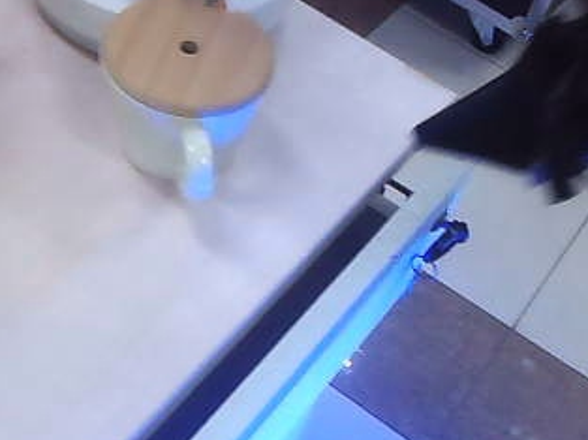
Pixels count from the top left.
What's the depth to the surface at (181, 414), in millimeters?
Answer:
483mm
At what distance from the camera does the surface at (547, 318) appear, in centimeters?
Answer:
151.4cm
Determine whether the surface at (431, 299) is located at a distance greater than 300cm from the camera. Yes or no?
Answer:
no
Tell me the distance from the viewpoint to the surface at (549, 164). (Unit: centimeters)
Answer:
35.9cm
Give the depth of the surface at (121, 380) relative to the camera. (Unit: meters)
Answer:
0.470m
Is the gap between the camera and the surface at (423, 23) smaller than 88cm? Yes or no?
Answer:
no
